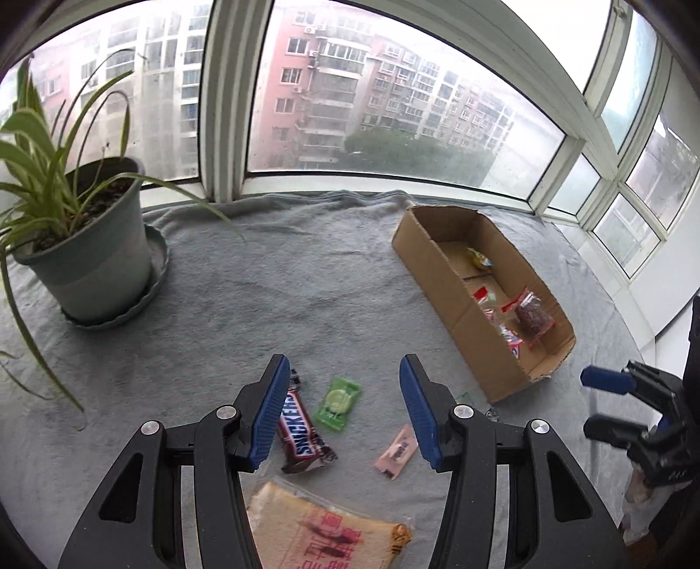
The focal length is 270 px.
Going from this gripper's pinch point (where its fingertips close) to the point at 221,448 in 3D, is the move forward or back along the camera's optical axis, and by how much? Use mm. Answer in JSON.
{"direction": "back", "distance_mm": 71}

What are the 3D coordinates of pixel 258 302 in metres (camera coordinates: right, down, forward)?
(-0.085, 0.011, 0.256)

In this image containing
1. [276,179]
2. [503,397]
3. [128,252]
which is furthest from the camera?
[276,179]

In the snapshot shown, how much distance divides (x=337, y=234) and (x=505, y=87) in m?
0.479

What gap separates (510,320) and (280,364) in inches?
13.31

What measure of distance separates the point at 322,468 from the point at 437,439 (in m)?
0.147

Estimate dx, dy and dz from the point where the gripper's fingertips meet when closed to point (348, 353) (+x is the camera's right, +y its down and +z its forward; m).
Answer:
(0.004, 0.023, 0.116)

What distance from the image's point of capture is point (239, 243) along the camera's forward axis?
0.983ft

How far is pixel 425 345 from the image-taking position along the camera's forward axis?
27.4 cm

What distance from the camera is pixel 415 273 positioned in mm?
330

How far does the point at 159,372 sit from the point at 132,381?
0.029 meters

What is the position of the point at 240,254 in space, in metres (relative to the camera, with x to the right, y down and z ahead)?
(-0.119, -0.041, 0.289)

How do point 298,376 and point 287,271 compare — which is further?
point 287,271

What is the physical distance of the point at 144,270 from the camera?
214mm

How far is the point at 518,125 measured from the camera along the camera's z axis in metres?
0.449

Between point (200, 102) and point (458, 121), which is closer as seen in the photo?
point (200, 102)

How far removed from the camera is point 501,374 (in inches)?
8.86

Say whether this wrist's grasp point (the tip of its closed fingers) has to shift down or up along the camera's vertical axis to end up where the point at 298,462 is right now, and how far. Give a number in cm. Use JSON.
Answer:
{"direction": "down", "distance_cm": 8.7}

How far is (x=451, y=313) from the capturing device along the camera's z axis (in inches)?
11.11

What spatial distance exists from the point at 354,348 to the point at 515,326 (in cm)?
23.8

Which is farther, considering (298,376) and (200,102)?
(200,102)

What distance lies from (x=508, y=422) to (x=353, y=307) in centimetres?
21.9

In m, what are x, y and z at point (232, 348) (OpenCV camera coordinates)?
(-0.099, 0.050, 0.218)

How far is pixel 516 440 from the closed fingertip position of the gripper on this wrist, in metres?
0.088

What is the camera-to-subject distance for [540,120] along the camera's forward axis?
1.459 ft

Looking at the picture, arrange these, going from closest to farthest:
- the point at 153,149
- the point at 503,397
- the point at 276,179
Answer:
the point at 503,397, the point at 153,149, the point at 276,179

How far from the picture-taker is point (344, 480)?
171 mm
